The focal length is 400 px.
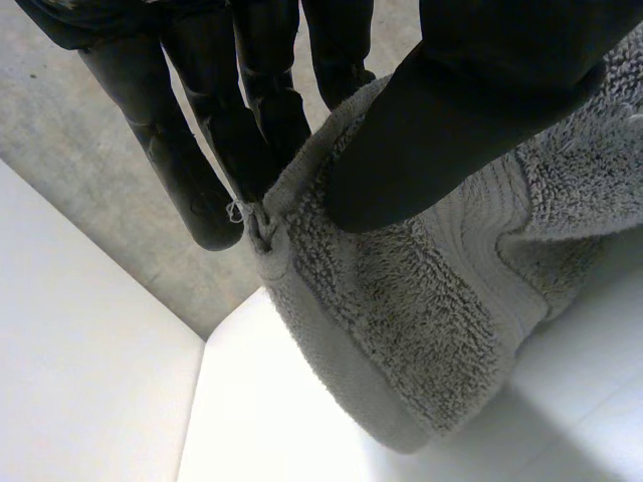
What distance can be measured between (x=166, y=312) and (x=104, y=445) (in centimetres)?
30.2

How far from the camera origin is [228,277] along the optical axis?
2.293 ft

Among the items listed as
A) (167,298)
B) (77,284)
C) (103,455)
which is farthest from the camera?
(167,298)

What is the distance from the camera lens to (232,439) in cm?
40.3

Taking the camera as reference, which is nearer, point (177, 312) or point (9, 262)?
point (9, 262)

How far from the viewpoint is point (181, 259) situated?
2.222ft

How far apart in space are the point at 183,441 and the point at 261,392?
0.121 metres

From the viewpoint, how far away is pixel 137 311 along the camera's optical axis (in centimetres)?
59.2

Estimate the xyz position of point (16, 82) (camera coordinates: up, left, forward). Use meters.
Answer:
(0.235, 0.444, 0.568)

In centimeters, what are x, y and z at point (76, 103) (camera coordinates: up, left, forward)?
(21.2, 37.0, 58.9)

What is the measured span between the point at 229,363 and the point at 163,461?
156mm

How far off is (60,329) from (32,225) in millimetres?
181

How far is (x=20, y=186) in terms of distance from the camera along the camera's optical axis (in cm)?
57.2

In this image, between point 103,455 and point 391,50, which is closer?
point 103,455

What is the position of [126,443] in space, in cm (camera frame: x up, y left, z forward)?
(-20.3, 20.0, 39.8)

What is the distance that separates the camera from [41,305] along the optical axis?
0.443m

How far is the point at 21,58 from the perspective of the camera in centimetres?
56.1

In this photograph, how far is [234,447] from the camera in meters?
0.391

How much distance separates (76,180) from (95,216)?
6.2cm

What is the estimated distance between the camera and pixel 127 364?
489 millimetres

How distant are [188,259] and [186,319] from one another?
0.364ft

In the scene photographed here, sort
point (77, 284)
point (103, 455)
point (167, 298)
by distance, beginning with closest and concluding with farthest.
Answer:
point (103, 455), point (77, 284), point (167, 298)

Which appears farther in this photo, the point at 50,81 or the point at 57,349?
the point at 50,81
